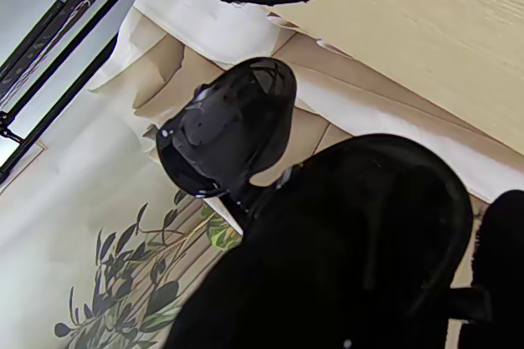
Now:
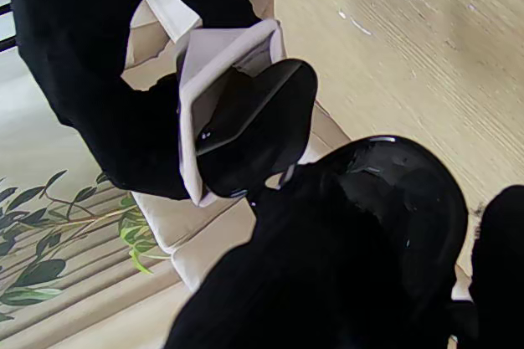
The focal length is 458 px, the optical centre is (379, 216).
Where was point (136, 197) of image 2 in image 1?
[210, 204]
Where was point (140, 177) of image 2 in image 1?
moved
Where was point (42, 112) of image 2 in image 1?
[108, 159]
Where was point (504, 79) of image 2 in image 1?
out of view
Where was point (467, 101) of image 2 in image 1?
out of view
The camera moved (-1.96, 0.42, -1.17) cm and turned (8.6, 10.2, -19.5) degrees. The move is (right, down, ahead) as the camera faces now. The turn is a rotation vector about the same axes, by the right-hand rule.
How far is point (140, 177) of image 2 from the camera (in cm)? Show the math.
Same point in image 1: it moved, so can't triangulate
Estimated depth: about 20.8 cm
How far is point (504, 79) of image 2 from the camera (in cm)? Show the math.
Same point in image 1: out of view, so can't triangulate
Estimated depth: about 33.5 cm
